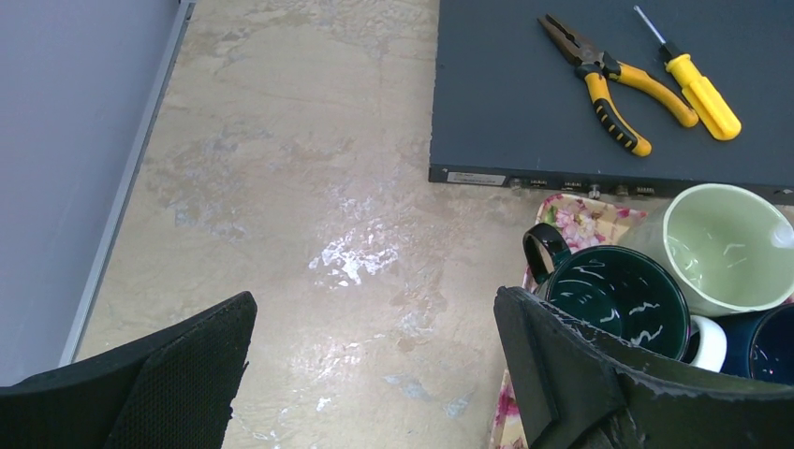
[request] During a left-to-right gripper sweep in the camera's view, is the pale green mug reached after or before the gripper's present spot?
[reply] after
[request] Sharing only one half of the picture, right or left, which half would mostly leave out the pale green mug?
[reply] left
